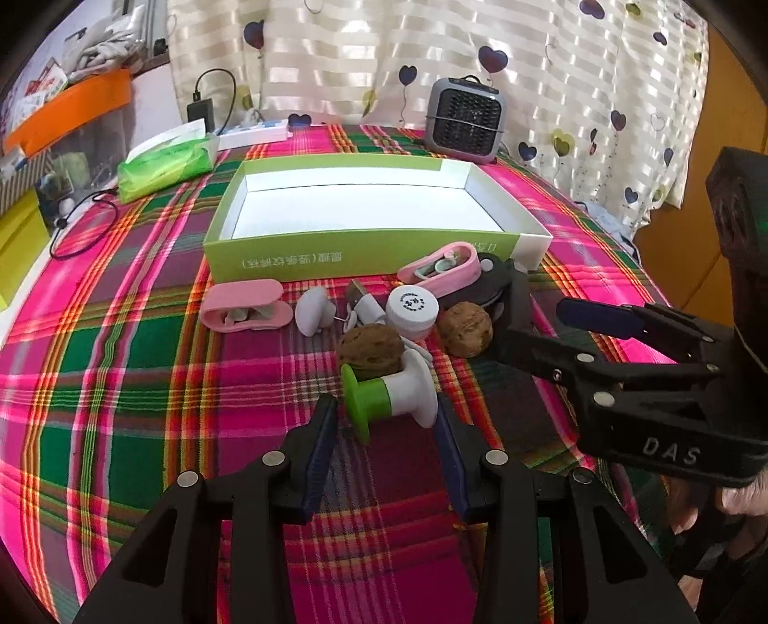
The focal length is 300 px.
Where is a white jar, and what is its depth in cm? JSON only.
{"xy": [413, 312], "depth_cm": 15.0}
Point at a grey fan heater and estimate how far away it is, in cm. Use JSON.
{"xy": [463, 120], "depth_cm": 35.4}
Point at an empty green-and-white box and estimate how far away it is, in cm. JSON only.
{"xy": [370, 261], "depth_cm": 18.2}
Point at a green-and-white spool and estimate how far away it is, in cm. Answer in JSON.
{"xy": [389, 396], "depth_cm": 11.4}
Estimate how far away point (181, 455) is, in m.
0.103
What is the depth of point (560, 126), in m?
0.518
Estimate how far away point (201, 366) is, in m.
0.134
